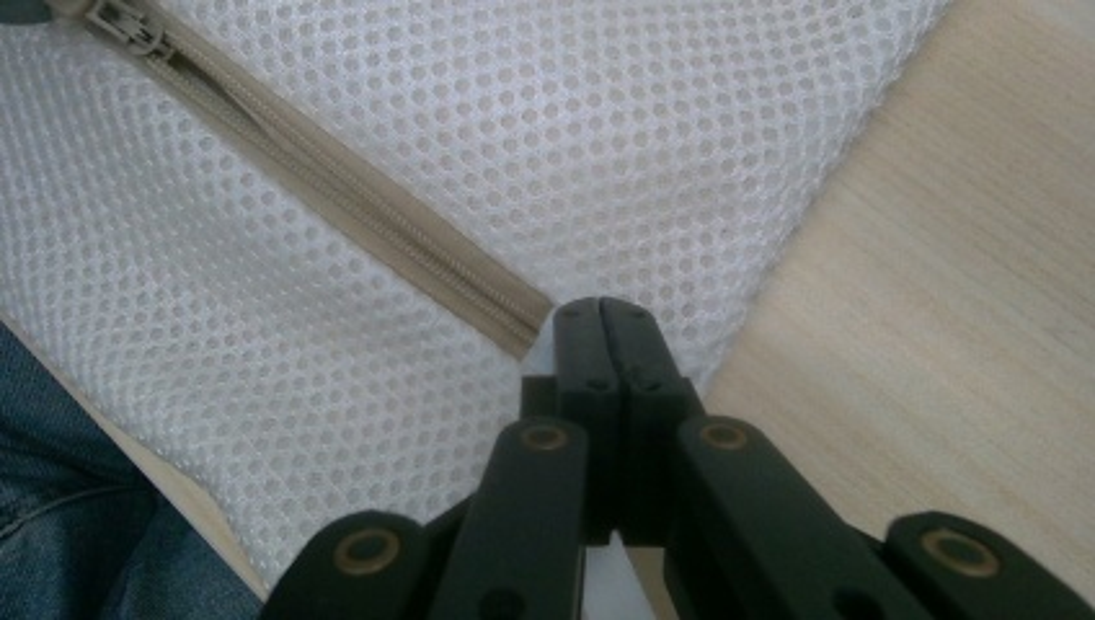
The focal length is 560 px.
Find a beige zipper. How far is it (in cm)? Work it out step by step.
Pixel: (349, 195)
Opposite edges: (282, 181), (321, 129)
Span in pixels = √((321 - 282)² + (181 - 129)²) = 65 px
Actual span ≈ 1.4 cm
Depth = focal length · actual span / span in pixels = 560 · 1.4 / 65 = 12.1 cm
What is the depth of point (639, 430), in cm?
6.9
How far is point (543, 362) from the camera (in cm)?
9.9
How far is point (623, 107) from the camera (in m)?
0.115
